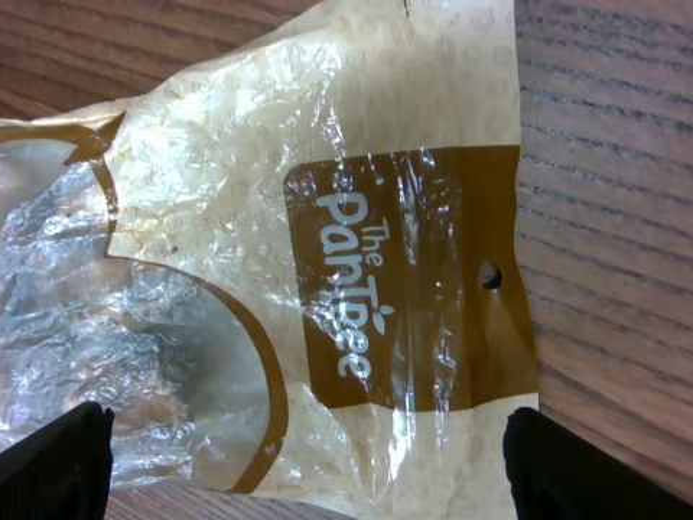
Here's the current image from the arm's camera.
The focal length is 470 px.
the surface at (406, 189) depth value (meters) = 0.123
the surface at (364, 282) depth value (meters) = 0.129
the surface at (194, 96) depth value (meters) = 0.118
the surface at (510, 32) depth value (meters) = 0.125
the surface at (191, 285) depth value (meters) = 0.130
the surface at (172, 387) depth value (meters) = 0.132
